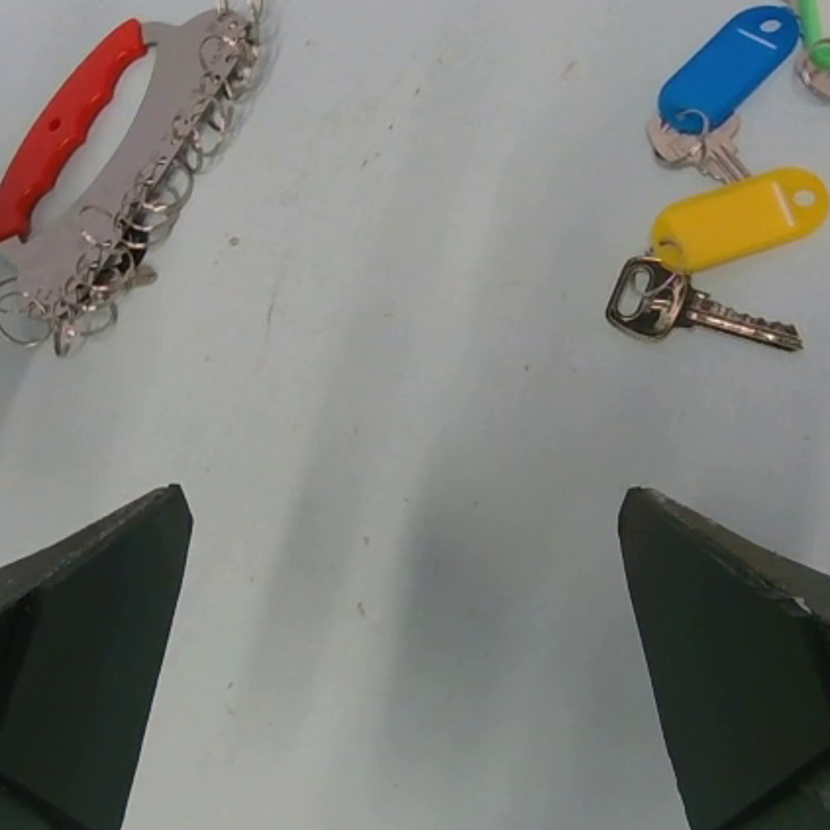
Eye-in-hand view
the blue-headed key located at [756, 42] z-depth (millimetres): 231
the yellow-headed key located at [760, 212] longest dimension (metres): 0.050
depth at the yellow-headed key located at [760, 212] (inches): 8.5
